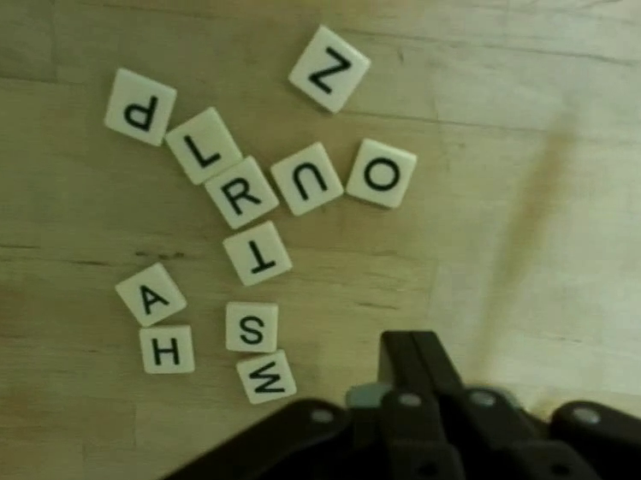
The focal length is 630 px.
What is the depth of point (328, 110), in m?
0.20
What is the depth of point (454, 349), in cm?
23.6
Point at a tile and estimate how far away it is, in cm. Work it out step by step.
Position in the image: (331, 67)
Endpoints: (303, 52), (355, 87)
Apparent size = sqrt((355 - 303)**2 + (87 - 52)**2) = 63 px
Physical size ~ 1.9 cm
Distance = focal length * physical size / apparent size = 630 * 1.9 / 63 = 19.0 cm
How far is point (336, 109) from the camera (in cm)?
19.6
